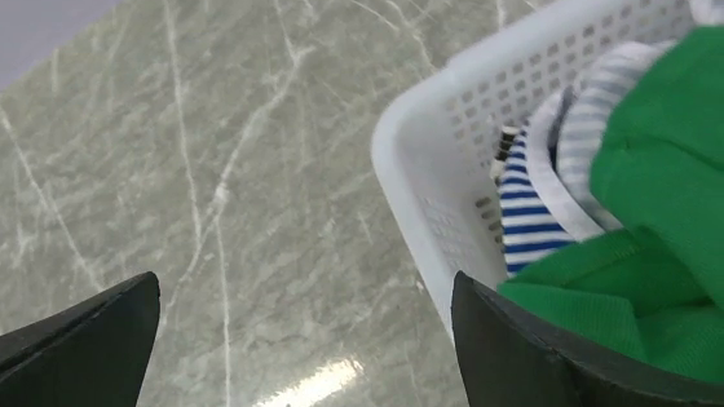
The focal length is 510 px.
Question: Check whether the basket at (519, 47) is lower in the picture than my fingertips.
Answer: no

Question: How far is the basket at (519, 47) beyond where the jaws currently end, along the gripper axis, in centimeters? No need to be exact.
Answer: 17 centimeters

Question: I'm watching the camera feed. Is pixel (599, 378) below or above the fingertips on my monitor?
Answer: below

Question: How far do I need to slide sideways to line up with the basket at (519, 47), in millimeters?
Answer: right: 110 millimeters

